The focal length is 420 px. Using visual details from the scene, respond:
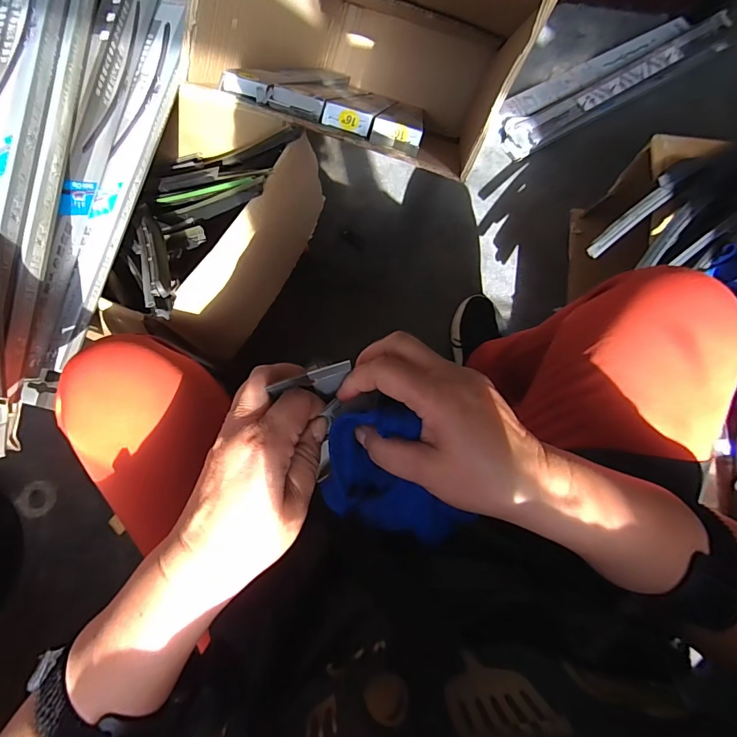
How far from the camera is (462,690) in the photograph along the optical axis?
25.7 cm

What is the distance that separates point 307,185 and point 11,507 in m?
0.738

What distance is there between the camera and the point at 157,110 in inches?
17.18

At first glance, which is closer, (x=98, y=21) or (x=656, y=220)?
(x=98, y=21)

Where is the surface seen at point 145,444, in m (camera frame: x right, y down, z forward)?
(-0.187, 0.060, 0.337)

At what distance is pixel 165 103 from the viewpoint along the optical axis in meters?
0.444

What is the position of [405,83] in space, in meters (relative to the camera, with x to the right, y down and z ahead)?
(0.073, -0.611, 0.845)

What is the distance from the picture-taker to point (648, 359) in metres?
0.383

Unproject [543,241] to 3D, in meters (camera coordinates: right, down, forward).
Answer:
(0.342, -0.265, 0.879)

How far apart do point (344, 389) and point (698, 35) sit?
1.254m

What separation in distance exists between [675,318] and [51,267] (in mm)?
570

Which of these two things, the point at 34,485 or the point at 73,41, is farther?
the point at 34,485

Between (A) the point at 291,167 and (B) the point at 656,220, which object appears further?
(B) the point at 656,220

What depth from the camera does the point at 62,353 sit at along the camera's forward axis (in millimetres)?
384

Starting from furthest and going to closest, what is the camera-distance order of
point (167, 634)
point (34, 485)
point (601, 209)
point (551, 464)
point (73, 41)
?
point (601, 209)
point (34, 485)
point (73, 41)
point (551, 464)
point (167, 634)

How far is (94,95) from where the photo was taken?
37.8 centimetres

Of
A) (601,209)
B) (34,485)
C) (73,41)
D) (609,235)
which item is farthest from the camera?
(601,209)

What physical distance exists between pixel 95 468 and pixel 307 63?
77.7 centimetres

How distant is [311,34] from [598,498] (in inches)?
31.92

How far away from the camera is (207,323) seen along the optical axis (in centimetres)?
47.9

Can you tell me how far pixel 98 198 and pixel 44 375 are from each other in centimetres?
19.7

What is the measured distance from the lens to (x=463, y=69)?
0.795 m

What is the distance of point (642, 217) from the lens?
2.098ft
